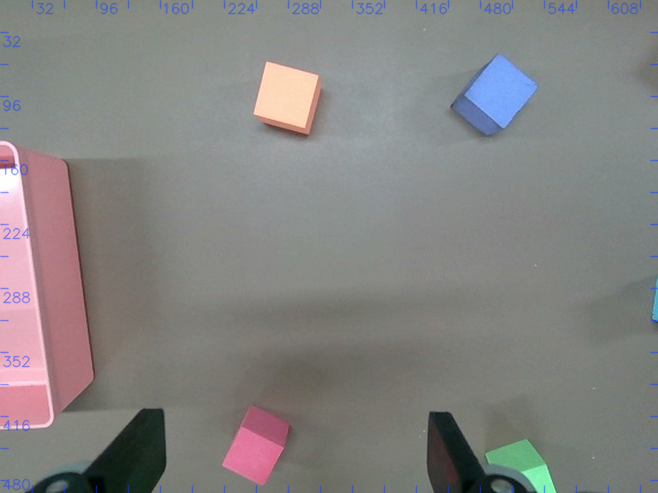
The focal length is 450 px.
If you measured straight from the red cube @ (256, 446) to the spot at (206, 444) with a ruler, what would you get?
10.5 cm
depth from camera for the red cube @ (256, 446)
53.6 cm
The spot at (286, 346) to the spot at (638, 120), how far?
52.5 cm
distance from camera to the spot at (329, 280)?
57.5 cm
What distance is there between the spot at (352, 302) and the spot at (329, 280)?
4.1 cm
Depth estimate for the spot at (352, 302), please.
57.8 cm
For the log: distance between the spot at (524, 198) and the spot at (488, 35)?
20.4 cm
